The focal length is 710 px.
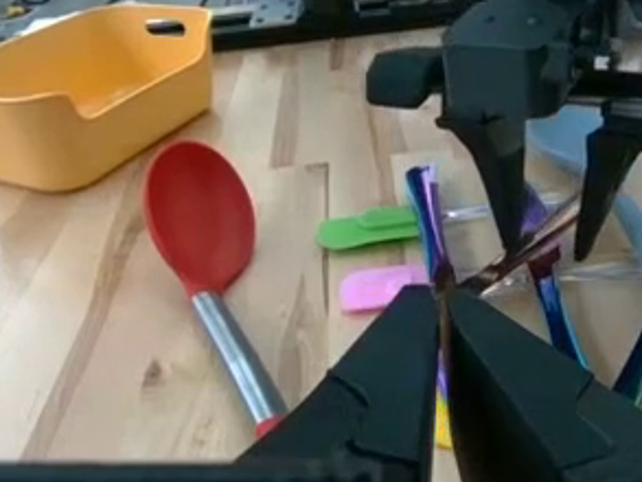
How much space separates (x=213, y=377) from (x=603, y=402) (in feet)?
0.791

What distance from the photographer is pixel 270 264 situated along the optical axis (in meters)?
0.347

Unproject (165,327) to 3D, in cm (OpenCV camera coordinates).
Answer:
(-6.8, 3.8, 32.3)

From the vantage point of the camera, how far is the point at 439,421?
25.9cm

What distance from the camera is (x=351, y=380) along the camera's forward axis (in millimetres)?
76

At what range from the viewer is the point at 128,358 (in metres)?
0.313

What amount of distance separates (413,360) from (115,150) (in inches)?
17.30

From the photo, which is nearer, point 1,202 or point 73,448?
point 73,448

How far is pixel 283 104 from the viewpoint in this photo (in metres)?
0.479

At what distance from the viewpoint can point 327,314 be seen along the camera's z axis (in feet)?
1.033

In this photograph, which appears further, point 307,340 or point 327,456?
point 307,340

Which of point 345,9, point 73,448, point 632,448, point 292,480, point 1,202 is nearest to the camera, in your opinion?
point 292,480

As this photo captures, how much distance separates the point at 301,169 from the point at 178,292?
107 millimetres

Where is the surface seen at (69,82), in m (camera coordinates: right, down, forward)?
(-0.205, -0.131, 0.587)

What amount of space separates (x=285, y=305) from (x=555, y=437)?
0.263m

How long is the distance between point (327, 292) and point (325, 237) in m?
0.038

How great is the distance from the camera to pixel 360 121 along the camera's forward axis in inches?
17.37

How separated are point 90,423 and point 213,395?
0.049 m

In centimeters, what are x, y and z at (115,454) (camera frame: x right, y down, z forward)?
(-7.6, 7.9, 27.6)

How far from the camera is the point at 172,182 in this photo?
0.371m

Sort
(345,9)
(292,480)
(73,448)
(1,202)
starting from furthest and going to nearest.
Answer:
(345,9)
(1,202)
(73,448)
(292,480)

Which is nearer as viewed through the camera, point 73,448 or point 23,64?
point 73,448

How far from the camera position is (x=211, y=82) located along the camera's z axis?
54.4cm
